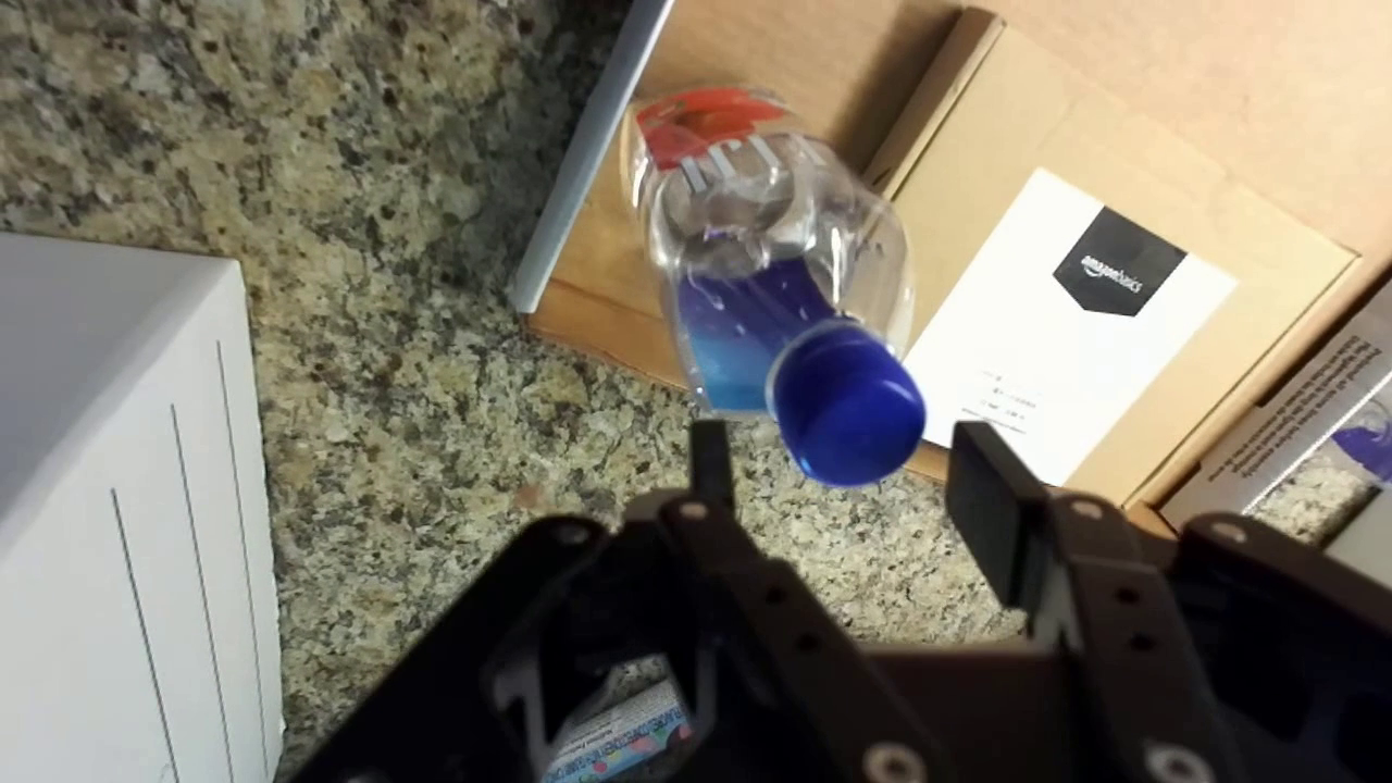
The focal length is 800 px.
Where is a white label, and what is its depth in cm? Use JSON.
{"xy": [1080, 300], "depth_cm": 34.3}
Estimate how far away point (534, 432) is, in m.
0.37
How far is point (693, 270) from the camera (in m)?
0.22
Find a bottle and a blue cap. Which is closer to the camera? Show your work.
Bottle: pixel (775, 240), depth ≈ 20.6 cm
Blue cap: pixel (843, 400), depth ≈ 15.9 cm
Compare the depths: 15.9 < 20.6
Answer: blue cap
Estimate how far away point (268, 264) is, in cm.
30.5
